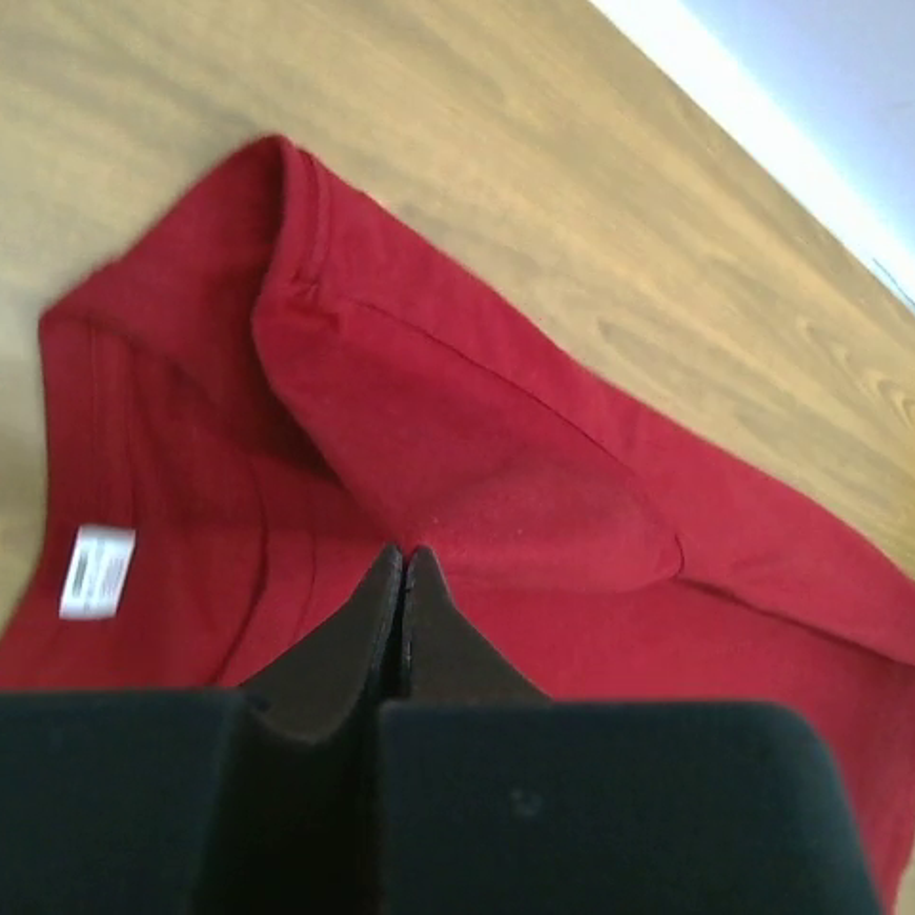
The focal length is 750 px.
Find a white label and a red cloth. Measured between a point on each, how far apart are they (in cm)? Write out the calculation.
White label: pixel (100, 569), depth ~ 24.8 cm
Red cloth: pixel (471, 439), depth ~ 30.1 cm
Difference across the image ~ 13.4 cm
Depth difference = 30.1 - 24.8 = 5.3 cm
Straight-line distance = sqrt(difference across the image**2 + depth difference**2) = sqrt(13.4**2 + 5.3**2) = 14.4 cm
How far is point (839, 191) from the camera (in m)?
0.465
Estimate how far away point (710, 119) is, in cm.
40.1
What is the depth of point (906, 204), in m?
0.470
